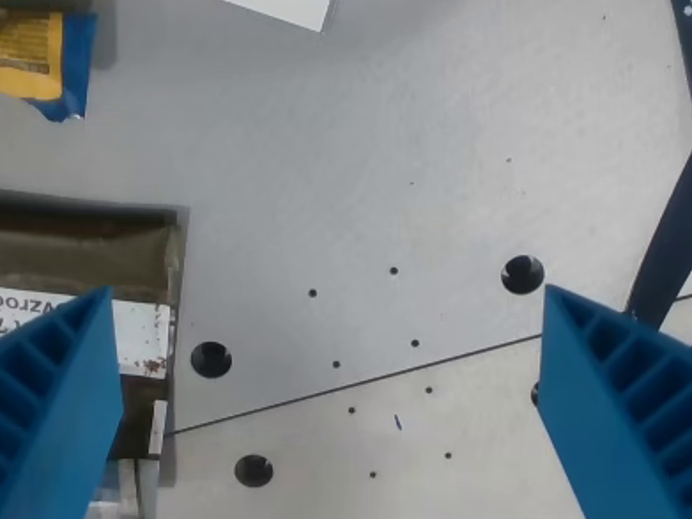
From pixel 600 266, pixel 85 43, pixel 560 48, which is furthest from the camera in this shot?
pixel 600 266

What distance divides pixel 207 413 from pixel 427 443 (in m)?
0.101

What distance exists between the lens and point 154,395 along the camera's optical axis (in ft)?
1.532

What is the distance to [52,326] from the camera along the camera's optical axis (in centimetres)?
13.5

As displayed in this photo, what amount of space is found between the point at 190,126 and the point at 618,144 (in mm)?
172

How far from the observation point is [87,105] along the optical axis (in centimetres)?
42.4

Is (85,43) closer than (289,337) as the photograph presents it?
Yes

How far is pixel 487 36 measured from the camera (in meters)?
0.418

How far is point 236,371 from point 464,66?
0.538ft

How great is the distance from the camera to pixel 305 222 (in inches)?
17.53

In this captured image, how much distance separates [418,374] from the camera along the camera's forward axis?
0.473m

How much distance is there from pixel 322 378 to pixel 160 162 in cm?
12.0

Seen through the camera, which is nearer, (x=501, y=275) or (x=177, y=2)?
(x=177, y=2)

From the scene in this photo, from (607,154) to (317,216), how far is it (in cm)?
12.0

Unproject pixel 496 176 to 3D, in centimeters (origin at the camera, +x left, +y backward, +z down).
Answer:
(-6.1, -44.0, -3.4)

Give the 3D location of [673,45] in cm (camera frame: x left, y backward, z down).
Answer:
(-12.6, -42.1, -8.3)

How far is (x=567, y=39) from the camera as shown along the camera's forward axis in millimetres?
419

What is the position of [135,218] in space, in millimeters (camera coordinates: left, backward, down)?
(87, -442, -17)

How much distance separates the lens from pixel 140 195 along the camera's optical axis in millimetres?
439

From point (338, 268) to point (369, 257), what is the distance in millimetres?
14

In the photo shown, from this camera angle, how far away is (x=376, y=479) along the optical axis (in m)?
0.493

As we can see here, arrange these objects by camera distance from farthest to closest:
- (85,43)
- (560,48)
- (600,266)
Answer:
1. (600,266)
2. (560,48)
3. (85,43)

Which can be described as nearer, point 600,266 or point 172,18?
point 172,18
